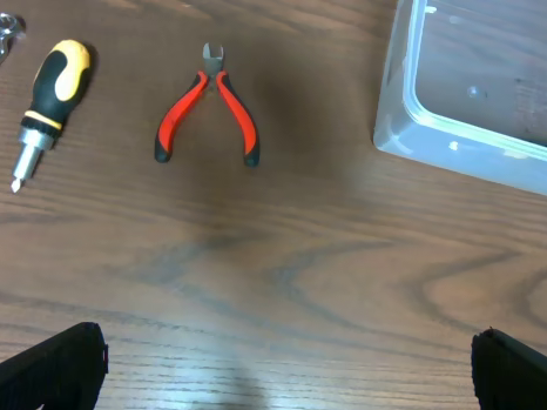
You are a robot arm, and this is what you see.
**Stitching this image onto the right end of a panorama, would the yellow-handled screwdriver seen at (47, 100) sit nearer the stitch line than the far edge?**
Yes

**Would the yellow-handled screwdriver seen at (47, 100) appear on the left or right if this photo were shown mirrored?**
Right

